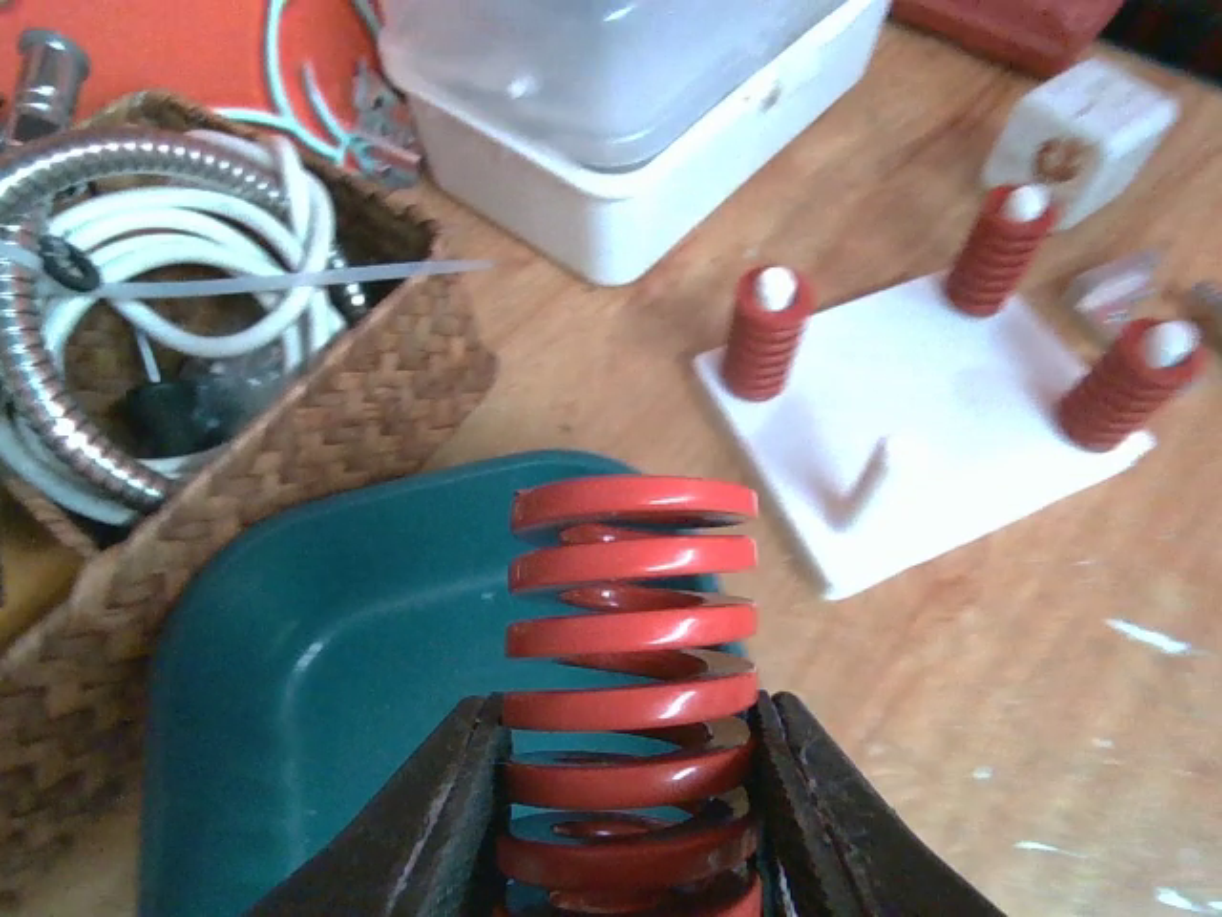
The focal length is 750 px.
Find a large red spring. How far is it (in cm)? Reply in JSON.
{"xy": [592, 854], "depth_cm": 7.4}
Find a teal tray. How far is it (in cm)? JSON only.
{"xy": [329, 639], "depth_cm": 27.2}
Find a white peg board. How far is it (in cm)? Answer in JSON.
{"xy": [961, 390], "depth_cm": 32.6}
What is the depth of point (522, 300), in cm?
36.8
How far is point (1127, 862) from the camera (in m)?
0.245
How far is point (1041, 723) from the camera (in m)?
0.268
